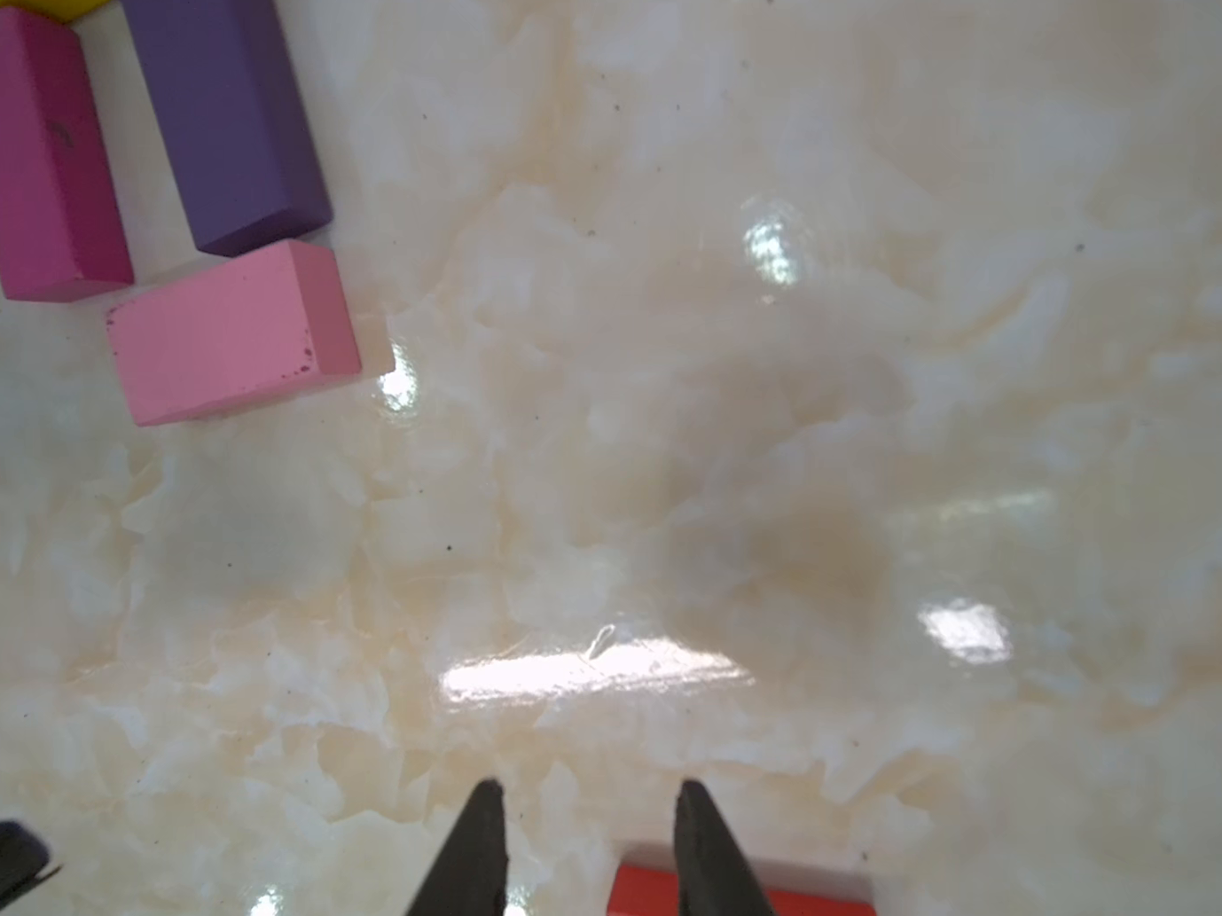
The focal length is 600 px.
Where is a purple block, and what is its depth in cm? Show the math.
Pixel: (202, 20)
Opposite edges: (158, 120), (294, 79)
Size in the image = √((294 − 158)² + (120 − 79)²) = 142 px
Actual size ≈ 3.2 cm
Distance = focal length × actual size ÷ size in the image = 600 × 3.2 ÷ 142 = 13.5 cm
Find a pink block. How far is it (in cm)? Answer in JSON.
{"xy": [13, 57], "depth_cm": 14.6}
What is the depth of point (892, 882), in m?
0.14
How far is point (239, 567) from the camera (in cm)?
17.3
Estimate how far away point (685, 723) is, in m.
0.14
